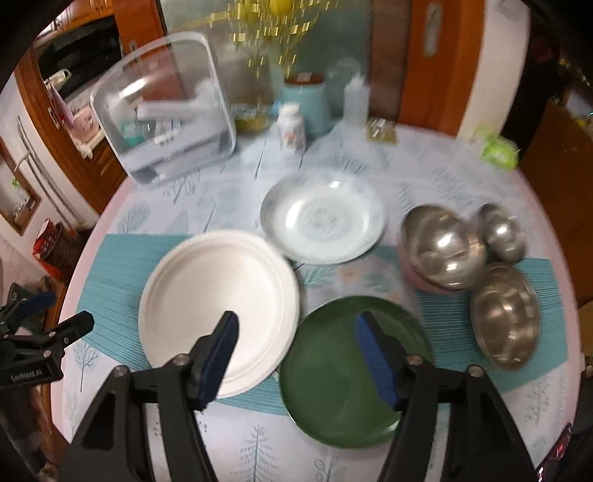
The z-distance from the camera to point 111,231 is 37.0 centimetres.
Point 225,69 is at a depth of 43.8 centimetres.
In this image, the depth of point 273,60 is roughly 41.2 centimetres.
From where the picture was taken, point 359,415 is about 19.7 centimetres away.
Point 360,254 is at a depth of 28.3 centimetres.
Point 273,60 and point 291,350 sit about 62.1 centimetres from each other.
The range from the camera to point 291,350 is 23.2 centimetres.
